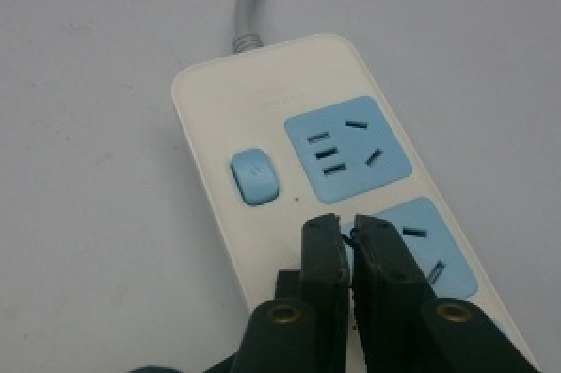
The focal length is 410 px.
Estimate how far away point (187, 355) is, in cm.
13.4
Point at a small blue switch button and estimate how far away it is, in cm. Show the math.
Location: (253, 174)
Opposite edges: (238, 183), (273, 169)
Size in the image = √((273 - 238)² + (183 - 169)²) = 38 px
True size ≈ 1.2 cm
Depth = focal length × true size / size in the image = 410 × 1.2 / 38 = 12.9 cm
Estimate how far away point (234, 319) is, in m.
0.140
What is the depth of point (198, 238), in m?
0.150
